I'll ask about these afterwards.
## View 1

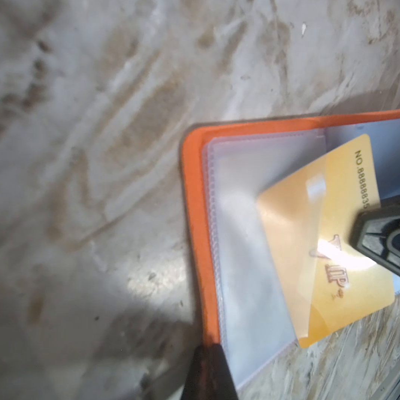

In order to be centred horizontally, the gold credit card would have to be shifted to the left.
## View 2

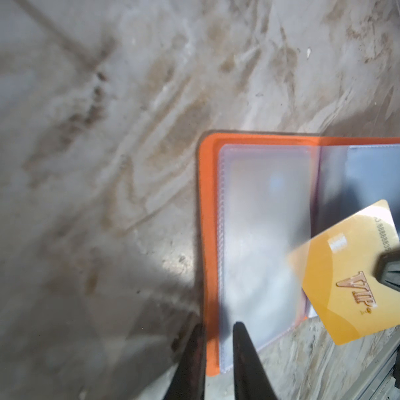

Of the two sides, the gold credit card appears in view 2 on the right.
